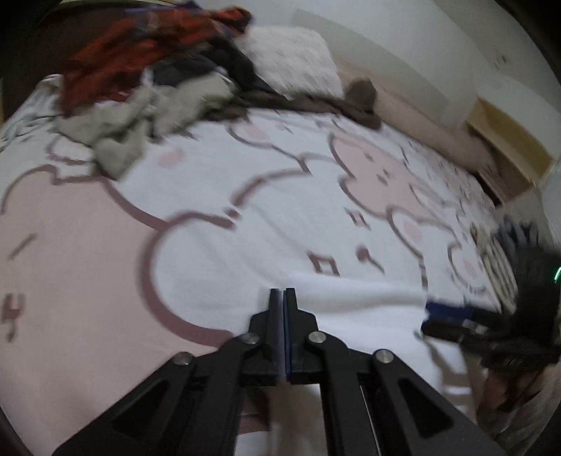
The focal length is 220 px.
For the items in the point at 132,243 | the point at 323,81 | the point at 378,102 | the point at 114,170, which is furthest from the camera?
the point at 378,102

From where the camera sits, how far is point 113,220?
136 mm

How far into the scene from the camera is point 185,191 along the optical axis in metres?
0.189

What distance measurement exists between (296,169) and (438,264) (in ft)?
0.808

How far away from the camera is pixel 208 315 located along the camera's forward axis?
0.123 meters

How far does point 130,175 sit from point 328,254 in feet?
0.693

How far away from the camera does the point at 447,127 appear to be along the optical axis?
0.974 metres

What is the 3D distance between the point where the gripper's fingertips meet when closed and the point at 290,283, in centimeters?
2.6

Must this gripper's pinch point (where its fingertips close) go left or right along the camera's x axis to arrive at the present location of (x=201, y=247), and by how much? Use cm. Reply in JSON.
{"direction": "left", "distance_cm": 5.8}

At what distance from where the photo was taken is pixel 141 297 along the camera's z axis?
0.111m

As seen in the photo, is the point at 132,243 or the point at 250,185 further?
the point at 250,185

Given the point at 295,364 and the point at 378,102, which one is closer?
the point at 295,364

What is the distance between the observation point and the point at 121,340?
3.49 inches

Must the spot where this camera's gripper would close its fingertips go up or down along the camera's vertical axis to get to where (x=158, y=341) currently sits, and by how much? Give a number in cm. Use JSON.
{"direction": "down", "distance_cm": 2.3}

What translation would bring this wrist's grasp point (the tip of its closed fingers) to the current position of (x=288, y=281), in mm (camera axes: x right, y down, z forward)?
(7, -5, 26)

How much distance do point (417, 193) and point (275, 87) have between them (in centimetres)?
47.3

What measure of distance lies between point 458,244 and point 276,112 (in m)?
0.479

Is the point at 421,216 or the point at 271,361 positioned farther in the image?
the point at 421,216

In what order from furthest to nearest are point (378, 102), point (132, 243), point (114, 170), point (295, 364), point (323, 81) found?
point (378, 102), point (323, 81), point (114, 170), point (132, 243), point (295, 364)

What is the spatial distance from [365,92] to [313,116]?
46.6 cm

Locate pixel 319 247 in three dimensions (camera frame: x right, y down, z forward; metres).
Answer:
(0.037, 0.007, 0.195)

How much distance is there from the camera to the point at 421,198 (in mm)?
385

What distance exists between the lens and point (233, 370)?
64 millimetres

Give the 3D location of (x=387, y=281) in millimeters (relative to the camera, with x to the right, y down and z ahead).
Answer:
(108, 41, 192)

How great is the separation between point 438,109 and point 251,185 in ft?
5.200

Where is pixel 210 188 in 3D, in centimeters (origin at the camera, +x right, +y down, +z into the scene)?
(-6.8, -5.1, 20.3)

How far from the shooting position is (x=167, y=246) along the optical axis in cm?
14.4
